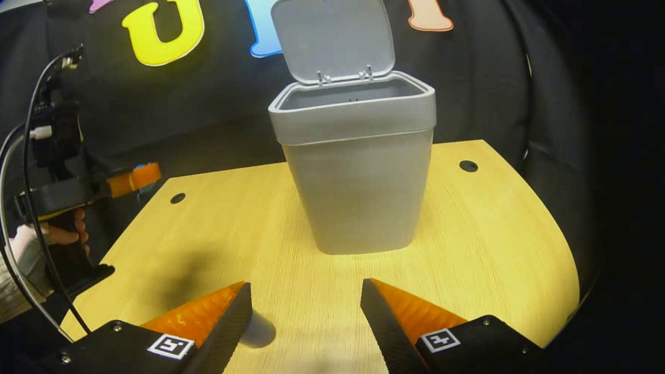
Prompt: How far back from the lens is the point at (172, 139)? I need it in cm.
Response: Around 60.4 cm.

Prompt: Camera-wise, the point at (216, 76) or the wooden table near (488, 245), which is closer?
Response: It's the wooden table near (488, 245).

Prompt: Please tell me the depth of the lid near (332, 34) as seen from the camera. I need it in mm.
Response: Its depth is about 304 mm.

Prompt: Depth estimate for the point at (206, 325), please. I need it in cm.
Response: 8.2 cm or so.

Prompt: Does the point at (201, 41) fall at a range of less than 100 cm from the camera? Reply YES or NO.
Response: YES.

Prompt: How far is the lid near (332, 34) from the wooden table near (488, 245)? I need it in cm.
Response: Best guess: 48.2 cm.

